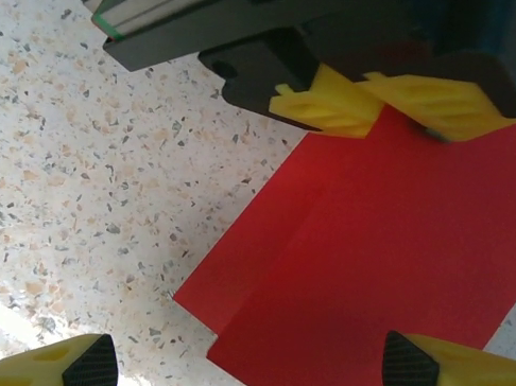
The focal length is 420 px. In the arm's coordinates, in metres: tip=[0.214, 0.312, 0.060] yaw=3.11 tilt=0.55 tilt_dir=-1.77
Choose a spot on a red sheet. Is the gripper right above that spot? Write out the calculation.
Red sheet: at (385, 249)
Going straight down, the gripper lands at: (236, 314)
Gap right in the image ≈ 0.045 m
Gap up in the image ≈ 0.022 m
Image right, in the arm's axes = (cos(yaw), sin(yaw)) = (cos(3.11), sin(3.11)) = (-1.000, 0.032)
Image up, in the arm's axes = (-sin(yaw), cos(yaw)) = (-0.032, -1.000)
Move = gap right · image right + gap up · image up = 0.045 · (-1.000, 0.032) + 0.022 · (-0.032, -1.000) = (-0.046, -0.021) m
New position = tip + move = (0.214, 0.312) + (-0.046, -0.021) = (0.168, 0.291) m
Distance to move = √((-0.046)² + (-0.021)²) = 0.051 m
Lined up (within 0.02 m)? 0.051 ≥ 0.02, so no
